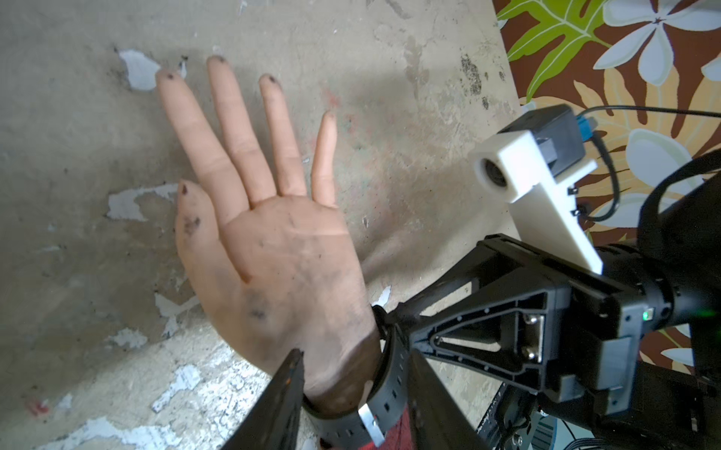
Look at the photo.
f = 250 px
depth gap pixel column 503, row 251 vs pixel column 527, row 340 (centimeters) = 3.0
camera depth of pixel column 628, row 318 (centimeters) = 11.7
measured depth of pixel column 178, row 29 (centimeters) = 15.6
pixel column 368, row 54 depth estimate (centimeters) = 25.2
distant one of pixel column 397, row 189, pixel column 234, row 219 = pixel column 397, row 189
